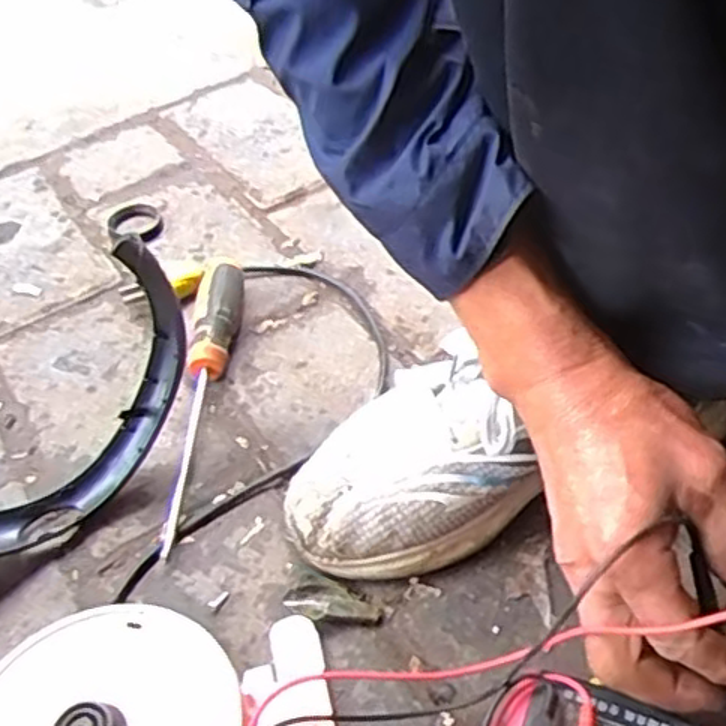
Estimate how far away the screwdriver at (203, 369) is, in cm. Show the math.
Edge pixels: (209, 261), (165, 562)
Physical size across the line of sight ≈ 20.1 cm
Size in the image = √((209 - 165)² + (562 - 261)²) = 304 px
Focal length ≈ 860 px
Distance = focal length × physical size / size in the image = 860 × 20.1 / 304 = 56.9 cm
